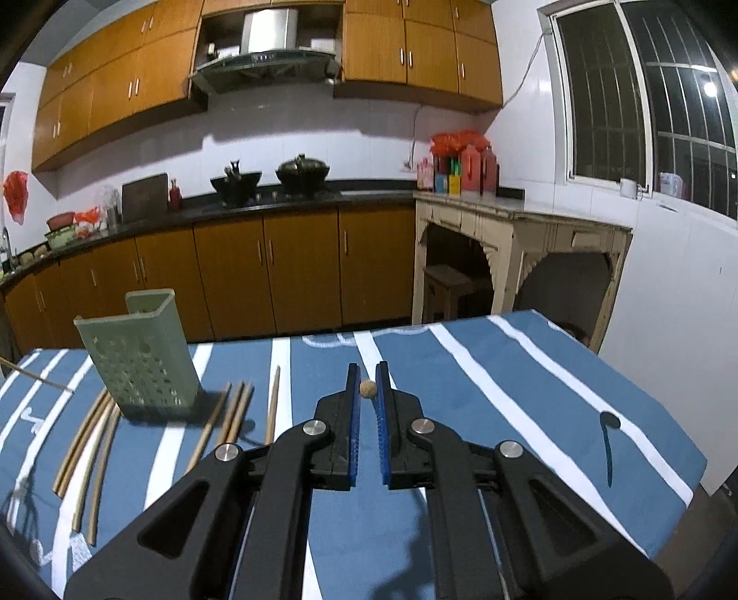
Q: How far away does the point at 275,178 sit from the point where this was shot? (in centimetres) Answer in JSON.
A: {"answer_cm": 169}
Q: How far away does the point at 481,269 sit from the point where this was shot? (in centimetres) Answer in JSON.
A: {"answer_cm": 132}
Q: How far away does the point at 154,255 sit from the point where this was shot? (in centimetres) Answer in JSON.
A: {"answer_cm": 118}
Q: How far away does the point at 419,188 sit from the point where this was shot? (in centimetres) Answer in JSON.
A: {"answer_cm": 192}
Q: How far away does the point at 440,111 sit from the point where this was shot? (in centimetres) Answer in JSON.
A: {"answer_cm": 175}
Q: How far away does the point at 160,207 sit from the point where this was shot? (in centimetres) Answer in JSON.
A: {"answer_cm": 149}
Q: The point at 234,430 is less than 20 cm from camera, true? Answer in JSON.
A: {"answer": false}
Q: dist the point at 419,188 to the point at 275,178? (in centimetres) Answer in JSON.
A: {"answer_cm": 101}
